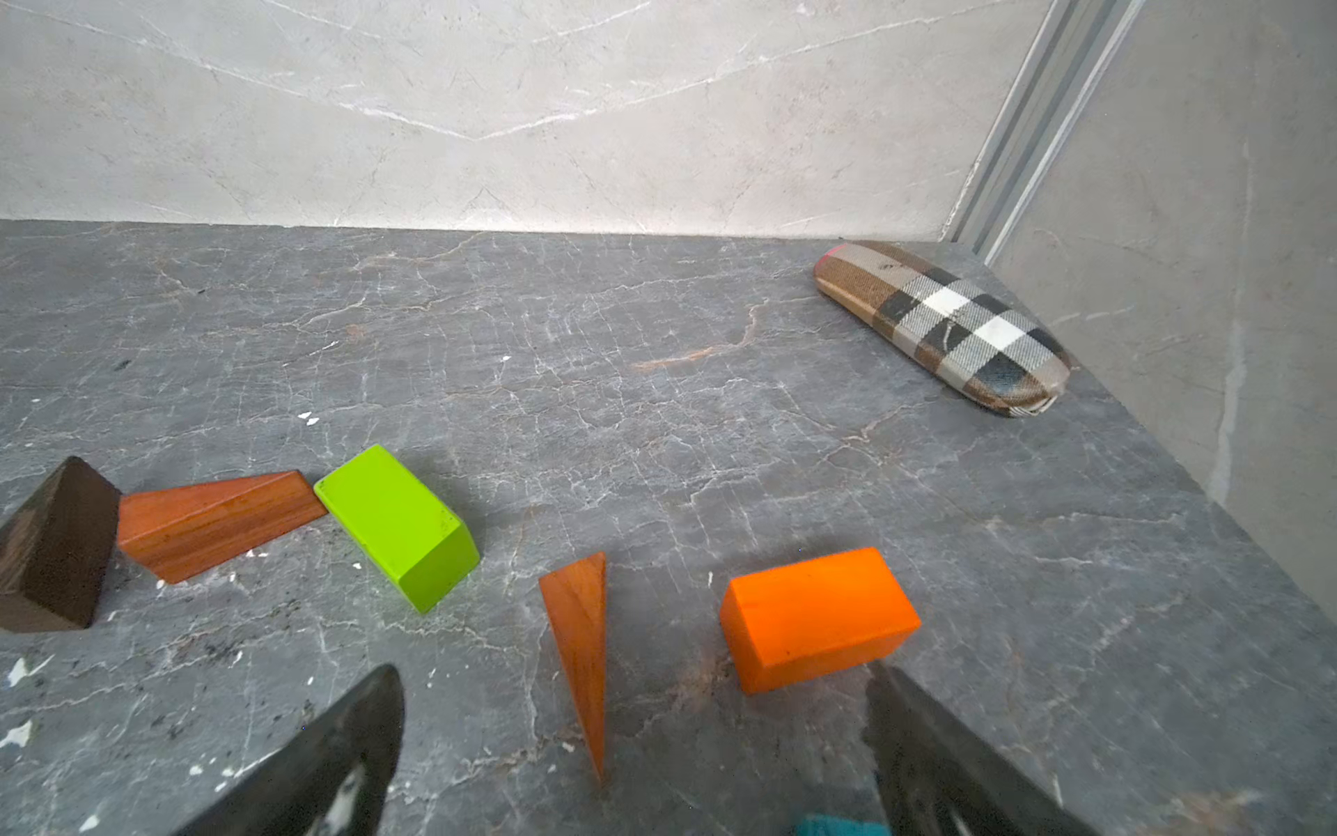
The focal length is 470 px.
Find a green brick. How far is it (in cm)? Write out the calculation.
Position in the image: (401, 524)
Edge pixels: (346, 464), (456, 584)
Size in pixels = sqrt((456 - 346)^2 + (584 - 464)^2) = 163 px
Actual size: about 6.5 cm
Depth = focal length * actual size / size in pixels = 470 * 6.5 / 163 = 18.7 cm
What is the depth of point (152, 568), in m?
0.178
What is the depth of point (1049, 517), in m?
0.227
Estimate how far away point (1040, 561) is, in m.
0.210
